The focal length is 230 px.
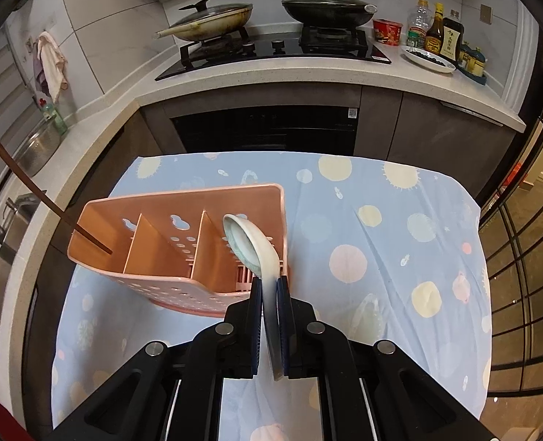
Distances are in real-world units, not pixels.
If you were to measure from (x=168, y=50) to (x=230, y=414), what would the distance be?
1.301 metres

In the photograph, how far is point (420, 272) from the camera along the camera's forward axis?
23.4cm

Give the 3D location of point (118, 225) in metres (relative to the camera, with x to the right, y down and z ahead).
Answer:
(-0.154, 0.004, 0.191)

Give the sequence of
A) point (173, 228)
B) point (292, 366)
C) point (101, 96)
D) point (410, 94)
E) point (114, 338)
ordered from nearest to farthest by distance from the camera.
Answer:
point (292, 366), point (173, 228), point (114, 338), point (410, 94), point (101, 96)

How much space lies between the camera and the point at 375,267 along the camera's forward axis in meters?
0.248

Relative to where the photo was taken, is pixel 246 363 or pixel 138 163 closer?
pixel 246 363

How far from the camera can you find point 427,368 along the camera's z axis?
16.9cm

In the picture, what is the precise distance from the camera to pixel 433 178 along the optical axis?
301 millimetres

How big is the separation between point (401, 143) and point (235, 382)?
73.2cm

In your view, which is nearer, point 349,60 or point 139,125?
point 349,60

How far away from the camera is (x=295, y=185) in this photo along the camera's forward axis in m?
0.320

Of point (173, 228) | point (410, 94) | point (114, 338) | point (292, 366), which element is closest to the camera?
point (292, 366)

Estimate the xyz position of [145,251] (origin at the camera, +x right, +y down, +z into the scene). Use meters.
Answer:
(-0.111, 0.027, 0.178)

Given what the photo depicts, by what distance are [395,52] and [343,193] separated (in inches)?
27.29

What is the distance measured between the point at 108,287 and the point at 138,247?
18.6 cm

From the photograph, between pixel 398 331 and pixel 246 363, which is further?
pixel 398 331

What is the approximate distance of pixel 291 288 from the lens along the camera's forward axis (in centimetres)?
24.9

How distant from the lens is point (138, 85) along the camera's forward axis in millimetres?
628

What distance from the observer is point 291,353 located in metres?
0.064

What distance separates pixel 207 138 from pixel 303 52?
1.380 feet

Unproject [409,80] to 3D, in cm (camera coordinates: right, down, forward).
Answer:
(34.6, -35.8, 41.2)

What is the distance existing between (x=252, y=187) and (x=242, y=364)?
0.357 ft

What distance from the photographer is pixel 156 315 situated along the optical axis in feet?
0.802
